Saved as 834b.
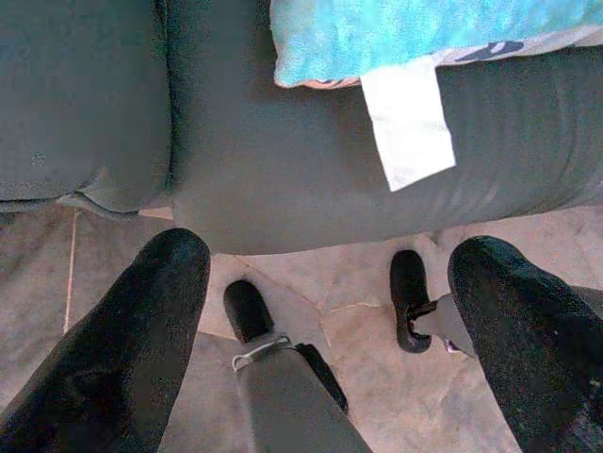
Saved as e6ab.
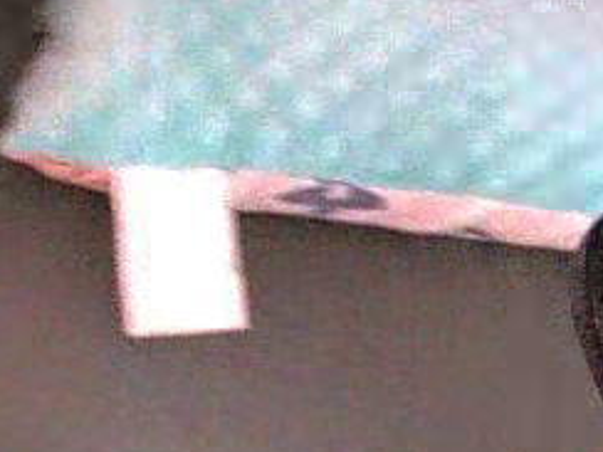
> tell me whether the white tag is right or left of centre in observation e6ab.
left
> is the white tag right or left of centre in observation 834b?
right
